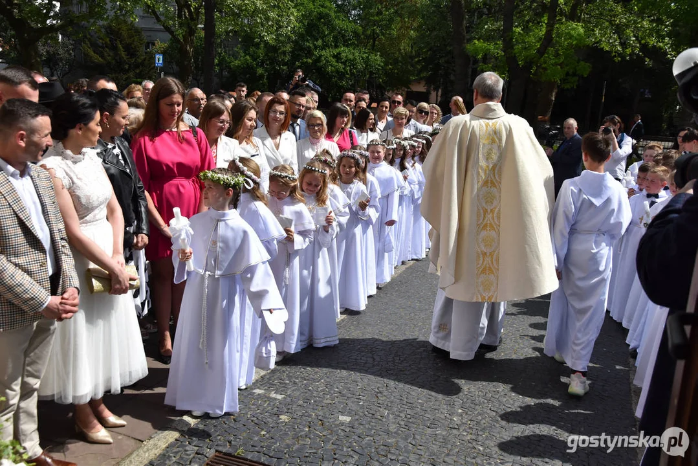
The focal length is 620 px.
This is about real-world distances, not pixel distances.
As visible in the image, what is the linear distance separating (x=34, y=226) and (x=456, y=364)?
3.56 meters

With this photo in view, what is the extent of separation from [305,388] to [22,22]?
1879 cm

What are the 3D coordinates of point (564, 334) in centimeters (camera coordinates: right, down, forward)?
(183, 87, 530)

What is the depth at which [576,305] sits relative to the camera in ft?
16.6

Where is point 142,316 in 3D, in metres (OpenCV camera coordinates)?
(-1.89, 0.77, 5.71)

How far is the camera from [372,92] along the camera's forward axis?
42156 mm

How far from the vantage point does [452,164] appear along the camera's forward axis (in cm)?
512

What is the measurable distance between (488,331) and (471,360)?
349 millimetres

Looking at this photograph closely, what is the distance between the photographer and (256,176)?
4793 mm

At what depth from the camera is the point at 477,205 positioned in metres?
5.18

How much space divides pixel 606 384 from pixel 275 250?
2945 millimetres

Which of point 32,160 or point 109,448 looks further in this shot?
point 109,448

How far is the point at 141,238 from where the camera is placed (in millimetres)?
4621

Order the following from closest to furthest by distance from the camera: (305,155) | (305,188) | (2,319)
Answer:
1. (2,319)
2. (305,188)
3. (305,155)

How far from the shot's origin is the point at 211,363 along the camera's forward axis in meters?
4.11

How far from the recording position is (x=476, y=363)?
5.41 meters

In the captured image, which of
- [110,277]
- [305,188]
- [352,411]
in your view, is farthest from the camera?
[305,188]

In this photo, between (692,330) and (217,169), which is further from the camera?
(217,169)

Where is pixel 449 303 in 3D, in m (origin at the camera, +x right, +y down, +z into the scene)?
(0.89, 0.62, 5.47)

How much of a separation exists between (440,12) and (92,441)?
34.4 metres

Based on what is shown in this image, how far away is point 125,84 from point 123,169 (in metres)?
39.8

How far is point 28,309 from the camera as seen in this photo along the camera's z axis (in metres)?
2.97

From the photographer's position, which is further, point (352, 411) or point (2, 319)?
point (352, 411)
